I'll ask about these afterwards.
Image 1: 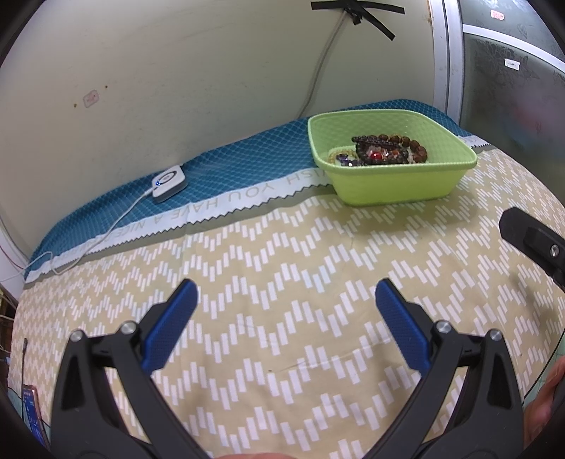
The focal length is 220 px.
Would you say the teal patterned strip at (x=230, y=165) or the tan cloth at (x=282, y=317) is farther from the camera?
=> teal patterned strip
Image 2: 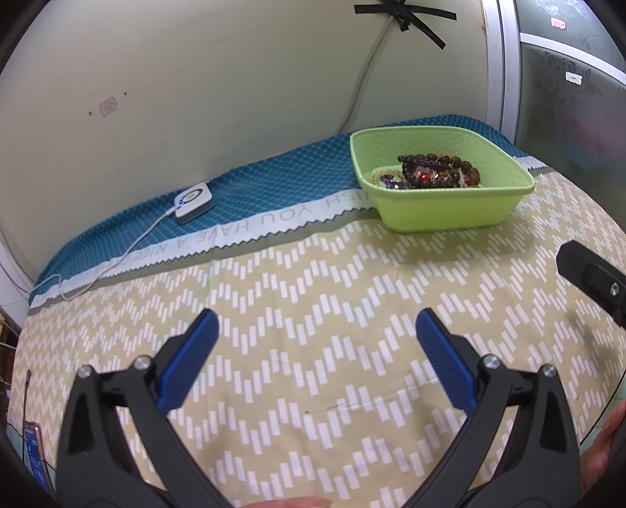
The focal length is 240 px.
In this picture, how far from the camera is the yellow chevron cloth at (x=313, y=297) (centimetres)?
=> 17.2
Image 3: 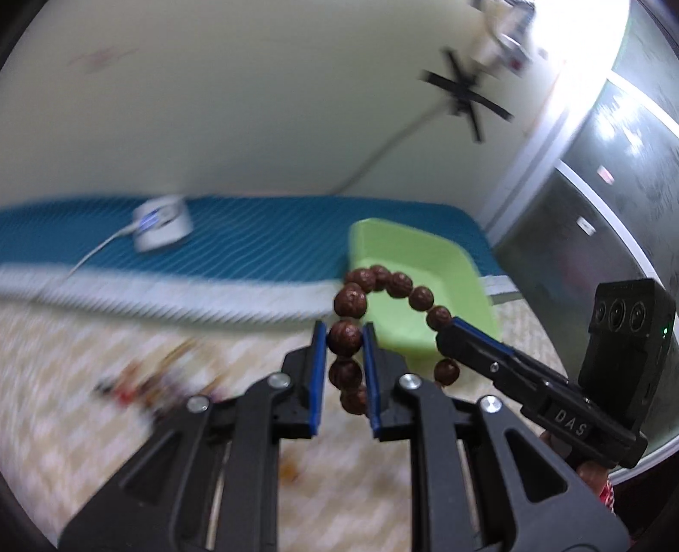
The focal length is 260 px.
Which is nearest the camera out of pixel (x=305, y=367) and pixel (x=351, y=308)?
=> pixel (x=305, y=367)
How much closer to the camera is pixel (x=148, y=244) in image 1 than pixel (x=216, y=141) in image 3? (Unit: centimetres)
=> 5.2
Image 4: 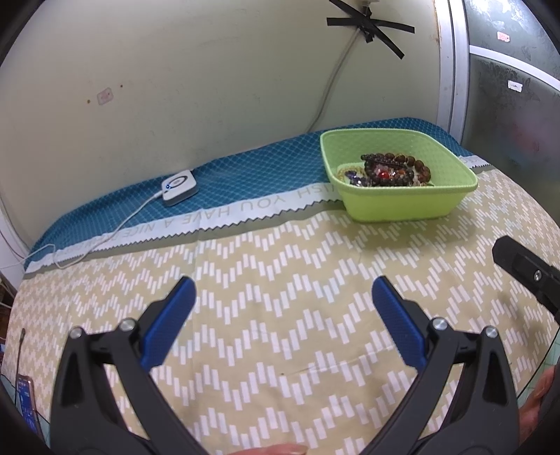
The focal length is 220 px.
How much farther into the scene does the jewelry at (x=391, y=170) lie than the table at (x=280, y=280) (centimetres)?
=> 6.6
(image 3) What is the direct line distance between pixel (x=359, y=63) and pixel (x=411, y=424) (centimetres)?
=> 35.0
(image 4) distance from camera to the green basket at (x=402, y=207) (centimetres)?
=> 18.0
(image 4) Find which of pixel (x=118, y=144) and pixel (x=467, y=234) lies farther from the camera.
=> pixel (x=118, y=144)
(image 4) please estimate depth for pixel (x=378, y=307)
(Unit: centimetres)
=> 9.8
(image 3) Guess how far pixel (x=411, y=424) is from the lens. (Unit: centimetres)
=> 6.6
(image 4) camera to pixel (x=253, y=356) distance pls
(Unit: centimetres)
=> 12.9
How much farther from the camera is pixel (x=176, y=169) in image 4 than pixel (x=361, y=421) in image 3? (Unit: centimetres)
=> 16.2
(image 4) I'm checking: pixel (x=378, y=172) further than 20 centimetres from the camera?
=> yes
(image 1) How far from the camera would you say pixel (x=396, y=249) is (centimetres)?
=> 15.9
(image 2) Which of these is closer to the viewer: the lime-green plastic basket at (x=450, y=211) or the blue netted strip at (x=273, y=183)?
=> lime-green plastic basket
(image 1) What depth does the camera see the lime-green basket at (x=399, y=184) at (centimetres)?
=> 16.6
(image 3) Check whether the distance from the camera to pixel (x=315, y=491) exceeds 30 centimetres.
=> no
